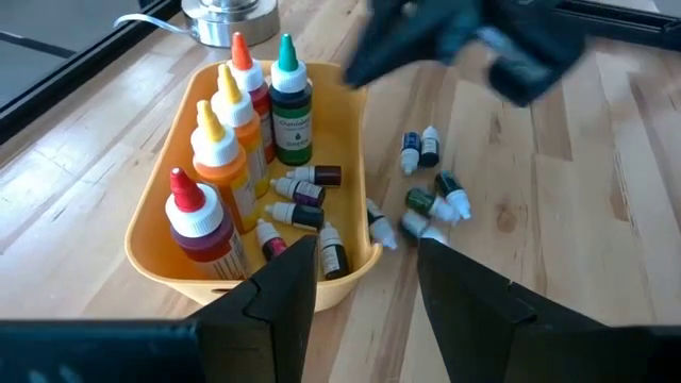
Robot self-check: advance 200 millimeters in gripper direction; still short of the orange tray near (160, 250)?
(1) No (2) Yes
(1) No
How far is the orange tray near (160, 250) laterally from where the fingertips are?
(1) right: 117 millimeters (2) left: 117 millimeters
(2) left: 117 millimeters
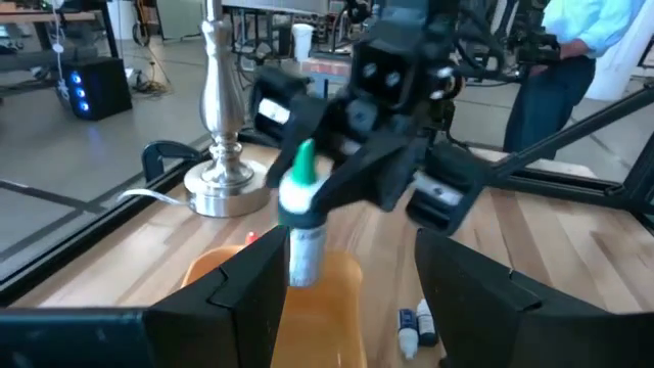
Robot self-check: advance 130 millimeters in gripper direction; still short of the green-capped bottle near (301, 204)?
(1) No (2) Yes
(1) No
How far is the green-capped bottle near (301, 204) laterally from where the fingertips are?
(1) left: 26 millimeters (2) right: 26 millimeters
(1) left: 26 millimeters
